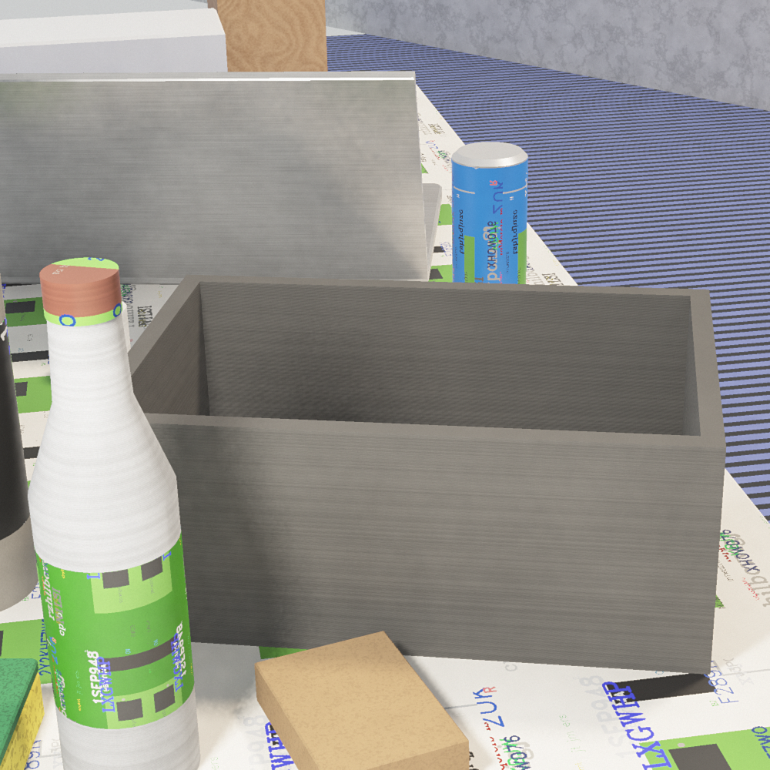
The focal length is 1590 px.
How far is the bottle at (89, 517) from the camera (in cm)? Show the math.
Physical span ≈ 5.9 cm
Endpoints: (31, 523), (179, 510)
Apparent span = √((179 - 31)² + (523 - 510)²) = 149 px
Depth = focal length × physical span / apparent span = 1590 × 5.9 / 149 = 63.0 cm
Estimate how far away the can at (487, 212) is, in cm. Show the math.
Physical span ≈ 5.2 cm
Endpoints: (452, 212), (527, 212)
Apparent span = 527 - 452 = 75 px
Depth = focal length × physical span / apparent span = 1590 × 5.2 / 75 = 110.2 cm
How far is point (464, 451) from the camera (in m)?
0.726
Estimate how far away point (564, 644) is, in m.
0.760
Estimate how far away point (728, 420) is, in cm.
255.4
